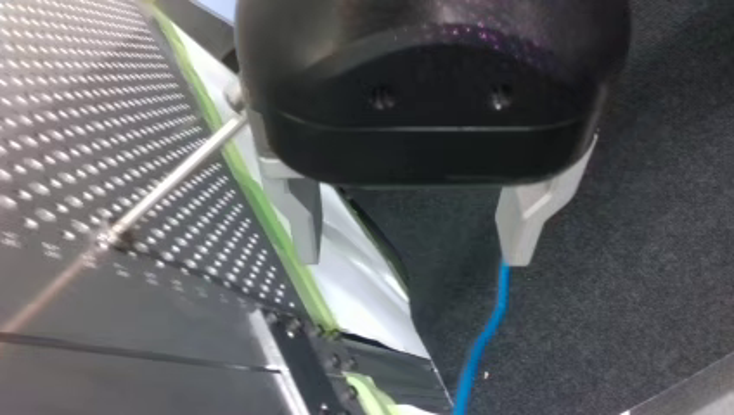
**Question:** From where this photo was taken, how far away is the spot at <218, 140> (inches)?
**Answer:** ~11.1 inches

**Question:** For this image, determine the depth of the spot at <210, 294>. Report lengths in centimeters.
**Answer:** ~34.0 centimeters

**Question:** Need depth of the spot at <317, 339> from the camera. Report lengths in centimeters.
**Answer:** ~43.1 centimeters

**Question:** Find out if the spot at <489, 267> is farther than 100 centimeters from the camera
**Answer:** nope

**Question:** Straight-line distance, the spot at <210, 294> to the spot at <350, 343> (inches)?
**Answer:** ~8.1 inches

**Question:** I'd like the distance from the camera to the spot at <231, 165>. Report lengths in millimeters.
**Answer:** ~563 millimeters

